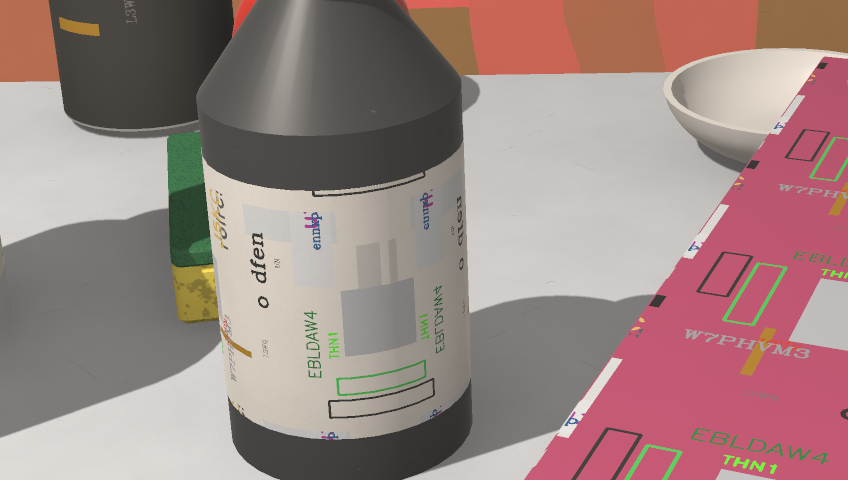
**What's the depth to point 321,24?
1. 0.779 m 2. 0.387 m**
2.

**What's the depth to point 311,19?
1. 0.085 m 2. 0.040 m 3. 0.387 m 4. 0.181 m**
3.

**What's the depth to point 114,48?
1. 0.317 m 2. 0.077 m 3. 0.157 m 4. 0.641 m**
4.

**What's the depth to point 288,138?
1. 0.212 m 2. 0.383 m**
2.

**What's the depth to point 406,359?
1. 0.412 m 2. 0.211 m**
1.

**What's the depth to point 188,234?
1. 0.922 m 2. 0.155 m 3. 0.509 m 4. 0.281 m**
3.

**What distance is point 360,323 from the camera at?
1. 0.403 m 2. 0.199 m**
1.

